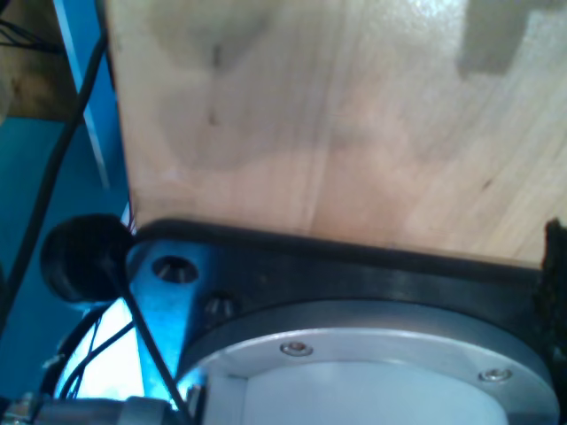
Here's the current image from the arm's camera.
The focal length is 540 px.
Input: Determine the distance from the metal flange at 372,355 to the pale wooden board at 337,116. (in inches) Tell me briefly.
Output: About 2.9 in, straight-line.
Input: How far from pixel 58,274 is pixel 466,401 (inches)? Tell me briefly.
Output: The distance is about 4.2 in.
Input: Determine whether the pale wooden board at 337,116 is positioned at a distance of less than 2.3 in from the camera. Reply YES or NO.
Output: NO.
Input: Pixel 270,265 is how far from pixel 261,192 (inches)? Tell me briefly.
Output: Close to 0.7 in.
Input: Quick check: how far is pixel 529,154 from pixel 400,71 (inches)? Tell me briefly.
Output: I get 1.2 in.
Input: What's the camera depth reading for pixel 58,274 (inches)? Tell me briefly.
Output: 4.8 in.
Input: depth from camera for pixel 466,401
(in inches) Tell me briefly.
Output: I'd say 5.6 in.
